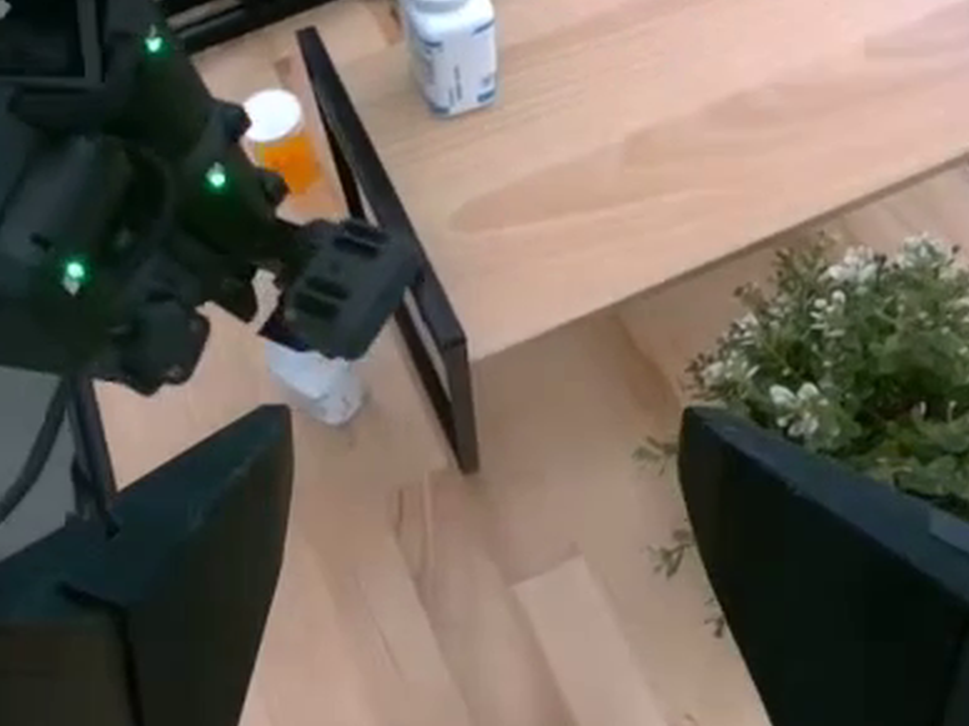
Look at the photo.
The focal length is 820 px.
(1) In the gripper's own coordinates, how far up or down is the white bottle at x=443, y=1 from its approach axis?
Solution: Up 5.1 cm.
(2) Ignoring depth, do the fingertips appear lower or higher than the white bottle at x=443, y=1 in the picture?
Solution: Lower.
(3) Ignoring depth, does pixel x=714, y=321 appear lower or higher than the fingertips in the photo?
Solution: Higher.
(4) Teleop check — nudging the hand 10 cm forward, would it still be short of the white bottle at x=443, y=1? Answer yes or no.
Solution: Yes.
